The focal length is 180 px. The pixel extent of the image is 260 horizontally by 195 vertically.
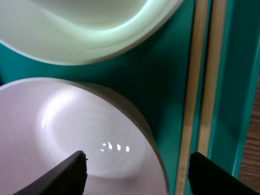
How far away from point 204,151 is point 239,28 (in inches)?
3.30

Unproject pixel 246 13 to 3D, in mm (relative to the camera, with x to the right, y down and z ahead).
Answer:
(67, -48, 96)

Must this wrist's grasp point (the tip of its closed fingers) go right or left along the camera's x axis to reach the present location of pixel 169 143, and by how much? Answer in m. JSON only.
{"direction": "right", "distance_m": 0.026}

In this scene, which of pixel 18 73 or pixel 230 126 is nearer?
pixel 230 126

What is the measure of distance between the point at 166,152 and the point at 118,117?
4.5 cm

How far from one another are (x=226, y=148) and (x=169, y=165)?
0.044 meters

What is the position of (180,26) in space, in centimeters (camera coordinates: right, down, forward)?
(3.2, -4.4, 10.8)

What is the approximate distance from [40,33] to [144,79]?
0.068 meters

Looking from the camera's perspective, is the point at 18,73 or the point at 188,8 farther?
the point at 18,73

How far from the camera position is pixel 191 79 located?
114mm

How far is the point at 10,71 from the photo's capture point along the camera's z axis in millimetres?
141

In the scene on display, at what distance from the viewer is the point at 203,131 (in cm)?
12.0

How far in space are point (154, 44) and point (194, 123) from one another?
6.0 cm

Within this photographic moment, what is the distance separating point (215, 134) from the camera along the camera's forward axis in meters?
0.120

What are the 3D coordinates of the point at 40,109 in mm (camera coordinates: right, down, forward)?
(-64, 9, 129)

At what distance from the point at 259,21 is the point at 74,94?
4.91 inches

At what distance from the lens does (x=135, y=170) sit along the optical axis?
13.5 centimetres

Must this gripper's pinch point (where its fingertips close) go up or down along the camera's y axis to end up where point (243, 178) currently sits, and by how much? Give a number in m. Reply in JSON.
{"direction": "down", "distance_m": 0.026}

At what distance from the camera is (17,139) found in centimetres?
12.4

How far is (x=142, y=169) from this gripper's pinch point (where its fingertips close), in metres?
0.041

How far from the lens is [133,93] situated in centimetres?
12.6

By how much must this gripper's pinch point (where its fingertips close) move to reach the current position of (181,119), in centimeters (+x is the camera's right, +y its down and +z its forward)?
(3.3, -1.9, 2.8)

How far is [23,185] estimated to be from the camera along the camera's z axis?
0.426 feet

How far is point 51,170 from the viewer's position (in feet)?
0.237

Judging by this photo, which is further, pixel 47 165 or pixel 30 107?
pixel 47 165
